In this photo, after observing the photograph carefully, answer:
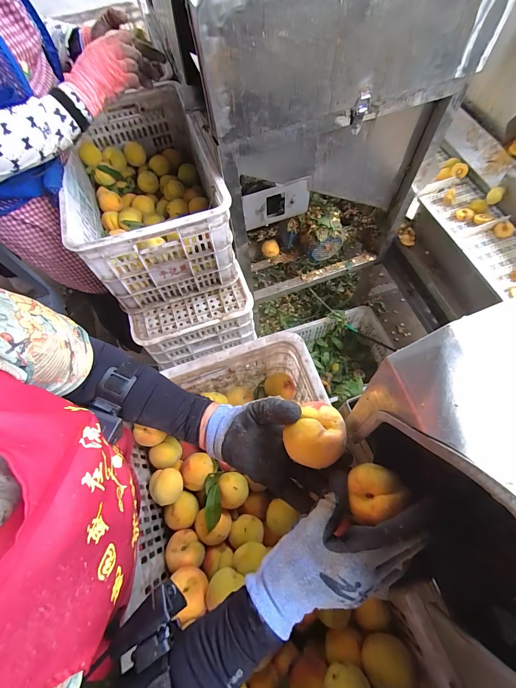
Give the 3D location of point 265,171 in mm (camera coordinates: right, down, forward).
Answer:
(19, -423, 745)

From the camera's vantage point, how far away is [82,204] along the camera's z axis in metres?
0.757

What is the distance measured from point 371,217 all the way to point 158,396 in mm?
1214

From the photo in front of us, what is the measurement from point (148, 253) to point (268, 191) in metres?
0.365

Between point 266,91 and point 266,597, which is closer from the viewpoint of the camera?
point 266,597

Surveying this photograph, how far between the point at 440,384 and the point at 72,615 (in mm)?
299

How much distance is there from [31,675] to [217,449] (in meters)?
0.216

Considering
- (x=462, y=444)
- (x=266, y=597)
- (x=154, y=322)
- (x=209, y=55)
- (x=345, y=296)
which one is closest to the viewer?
(x=462, y=444)

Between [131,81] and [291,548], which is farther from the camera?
[131,81]

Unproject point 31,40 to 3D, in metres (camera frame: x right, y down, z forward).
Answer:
(-0.427, -0.574, 0.575)

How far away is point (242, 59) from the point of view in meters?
0.512

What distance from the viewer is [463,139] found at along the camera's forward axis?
53.81 inches

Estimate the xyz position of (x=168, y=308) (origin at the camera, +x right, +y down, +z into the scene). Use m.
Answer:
(-0.261, -0.105, 0.886)

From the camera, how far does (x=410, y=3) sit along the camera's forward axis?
0.541 metres

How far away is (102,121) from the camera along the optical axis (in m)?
0.875

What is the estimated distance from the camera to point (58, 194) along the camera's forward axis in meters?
0.675

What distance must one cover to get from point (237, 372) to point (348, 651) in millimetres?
449

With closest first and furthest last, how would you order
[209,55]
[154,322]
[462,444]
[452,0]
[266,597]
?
[462,444], [266,597], [209,55], [452,0], [154,322]

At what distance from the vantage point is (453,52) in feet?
2.071

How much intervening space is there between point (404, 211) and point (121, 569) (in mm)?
1217

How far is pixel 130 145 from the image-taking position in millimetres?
921

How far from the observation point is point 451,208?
1.310 metres

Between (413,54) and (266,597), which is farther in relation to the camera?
(413,54)
